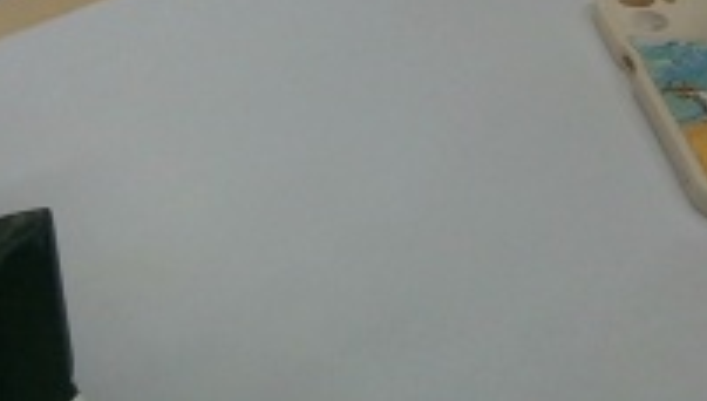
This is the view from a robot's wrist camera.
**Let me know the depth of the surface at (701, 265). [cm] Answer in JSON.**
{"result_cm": 26.1}

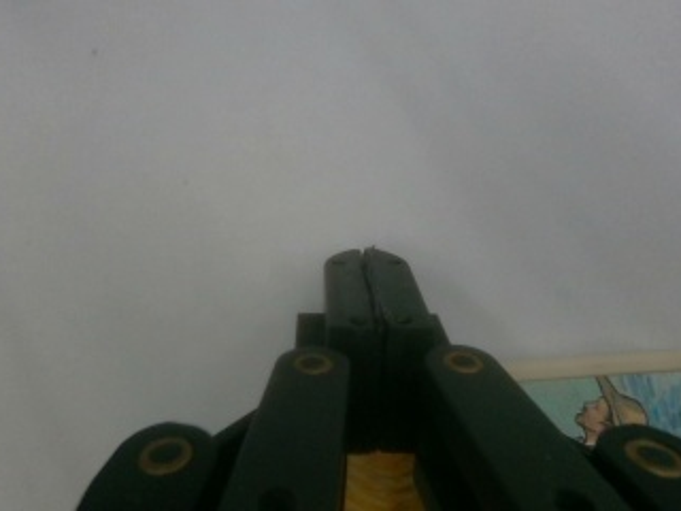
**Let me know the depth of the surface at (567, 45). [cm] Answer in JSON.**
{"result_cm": 13.8}

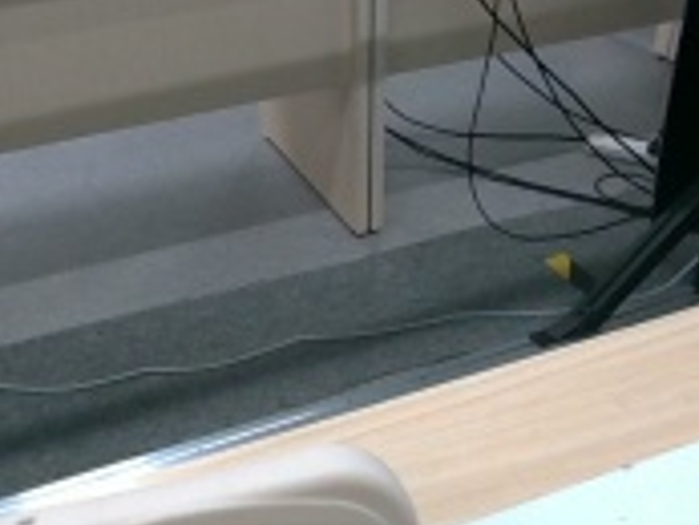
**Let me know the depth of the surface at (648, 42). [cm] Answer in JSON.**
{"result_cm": 259.9}

